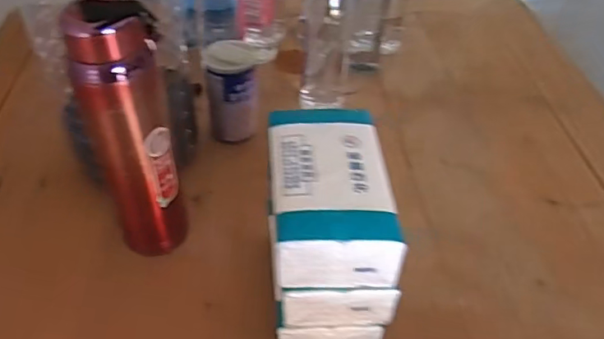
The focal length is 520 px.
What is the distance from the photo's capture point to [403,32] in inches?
36.92

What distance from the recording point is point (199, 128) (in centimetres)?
71.0

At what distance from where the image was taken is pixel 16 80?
31.47 inches

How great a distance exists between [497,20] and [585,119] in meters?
0.278

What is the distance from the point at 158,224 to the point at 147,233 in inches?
0.67

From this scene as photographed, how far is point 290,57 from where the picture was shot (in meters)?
0.877

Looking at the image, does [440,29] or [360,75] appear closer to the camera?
[360,75]

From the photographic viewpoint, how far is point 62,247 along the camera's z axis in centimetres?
57.9

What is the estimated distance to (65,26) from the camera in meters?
0.394

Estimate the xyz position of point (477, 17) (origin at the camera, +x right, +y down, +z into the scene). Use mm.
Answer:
(304, -270, 989)

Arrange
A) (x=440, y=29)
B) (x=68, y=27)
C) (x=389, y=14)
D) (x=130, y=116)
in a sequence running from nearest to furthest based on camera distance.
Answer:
(x=68, y=27) → (x=130, y=116) → (x=389, y=14) → (x=440, y=29)

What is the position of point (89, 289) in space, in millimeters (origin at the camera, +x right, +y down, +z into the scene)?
(-233, 131, 545)

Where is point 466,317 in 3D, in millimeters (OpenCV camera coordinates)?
(156, 144, 542)

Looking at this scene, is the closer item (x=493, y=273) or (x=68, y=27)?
(x=68, y=27)

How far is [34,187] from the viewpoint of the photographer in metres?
0.644

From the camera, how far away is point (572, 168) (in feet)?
2.327

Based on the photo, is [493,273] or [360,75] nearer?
[493,273]

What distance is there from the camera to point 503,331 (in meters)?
0.533

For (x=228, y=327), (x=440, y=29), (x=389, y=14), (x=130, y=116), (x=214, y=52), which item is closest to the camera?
(x=130, y=116)

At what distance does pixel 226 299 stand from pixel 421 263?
8.34 inches

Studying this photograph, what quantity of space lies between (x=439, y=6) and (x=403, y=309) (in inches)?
25.99

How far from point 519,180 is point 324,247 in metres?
0.395

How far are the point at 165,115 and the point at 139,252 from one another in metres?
0.175
